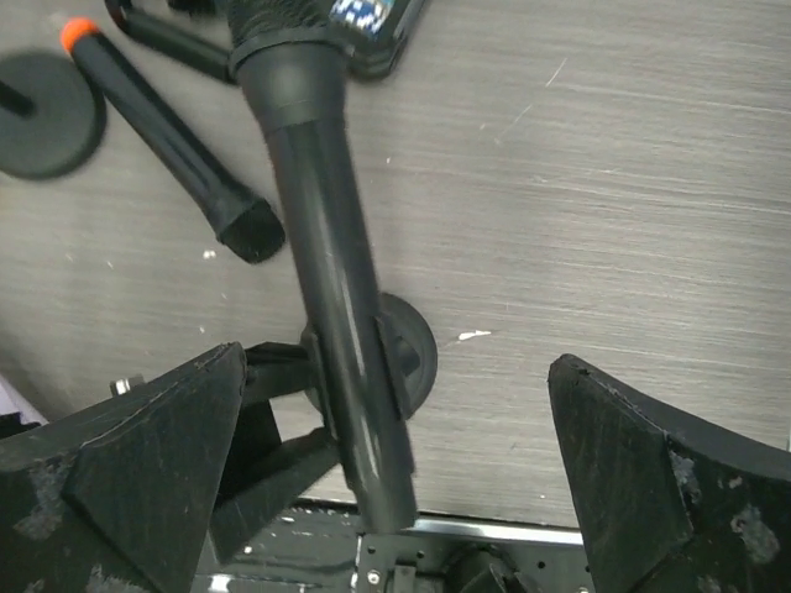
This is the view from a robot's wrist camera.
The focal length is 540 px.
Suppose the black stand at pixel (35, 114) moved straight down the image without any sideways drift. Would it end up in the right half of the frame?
No.
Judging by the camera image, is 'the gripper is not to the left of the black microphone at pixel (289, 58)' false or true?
True.
